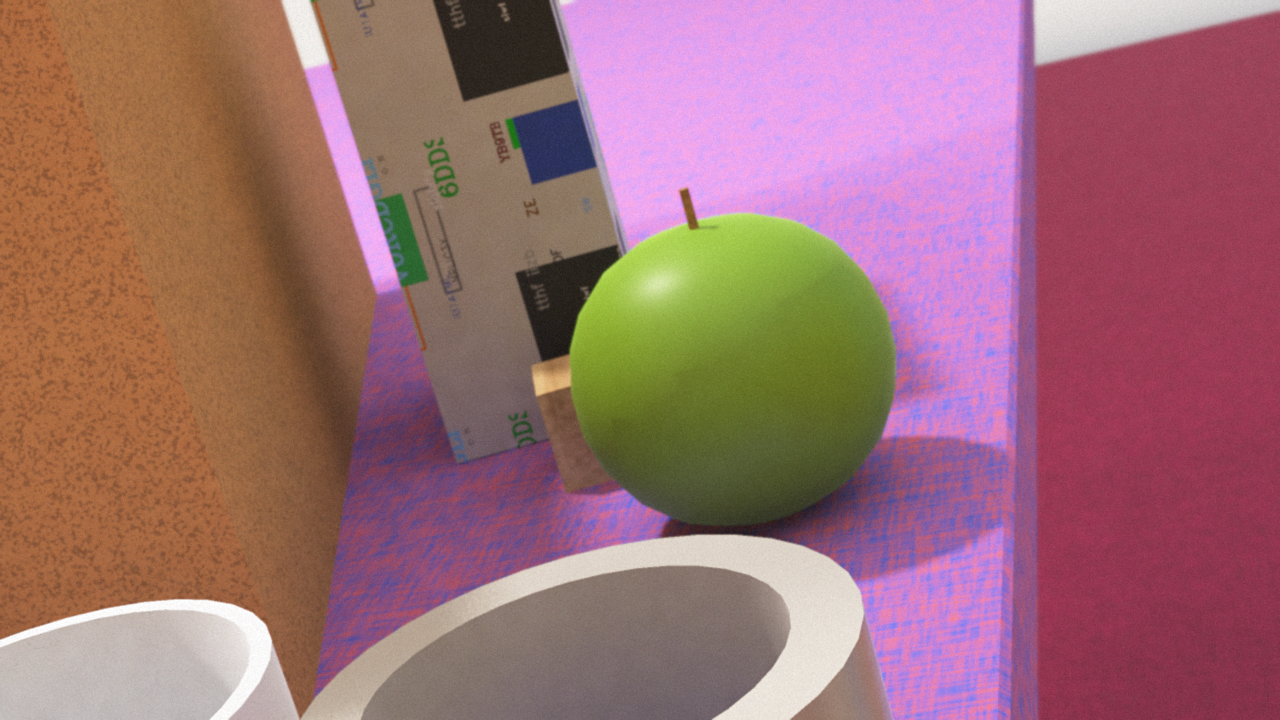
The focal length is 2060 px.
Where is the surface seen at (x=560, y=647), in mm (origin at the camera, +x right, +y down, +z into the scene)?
(-15, 54, 389)

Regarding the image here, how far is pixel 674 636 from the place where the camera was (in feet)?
1.267

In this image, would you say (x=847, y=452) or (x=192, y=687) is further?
(x=847, y=452)

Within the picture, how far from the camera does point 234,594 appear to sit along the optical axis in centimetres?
45.9

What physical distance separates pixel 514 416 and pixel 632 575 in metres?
0.234

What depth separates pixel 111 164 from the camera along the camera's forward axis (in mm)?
436

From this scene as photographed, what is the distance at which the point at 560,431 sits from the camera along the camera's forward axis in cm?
56.6

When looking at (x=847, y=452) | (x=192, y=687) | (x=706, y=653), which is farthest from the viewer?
(x=847, y=452)

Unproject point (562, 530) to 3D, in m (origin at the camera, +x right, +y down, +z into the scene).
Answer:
(-0.020, 0.045, 0.546)

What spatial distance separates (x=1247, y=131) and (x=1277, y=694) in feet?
6.877

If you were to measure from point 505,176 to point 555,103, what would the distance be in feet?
0.084

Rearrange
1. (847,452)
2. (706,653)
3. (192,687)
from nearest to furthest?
(192,687) < (706,653) < (847,452)

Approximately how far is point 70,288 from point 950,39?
674mm

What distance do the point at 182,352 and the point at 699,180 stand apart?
460mm

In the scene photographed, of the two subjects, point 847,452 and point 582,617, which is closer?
point 582,617

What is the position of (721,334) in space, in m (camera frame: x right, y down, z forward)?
(0.019, -0.006, 0.474)

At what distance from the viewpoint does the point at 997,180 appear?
0.758m

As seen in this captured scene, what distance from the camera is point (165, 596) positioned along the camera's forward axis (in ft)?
1.501

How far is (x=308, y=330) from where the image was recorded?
641mm

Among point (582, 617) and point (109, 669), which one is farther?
point (582, 617)

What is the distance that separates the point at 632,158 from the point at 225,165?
0.411 m

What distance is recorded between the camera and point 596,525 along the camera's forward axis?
0.542 metres

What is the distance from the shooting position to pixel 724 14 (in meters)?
1.311
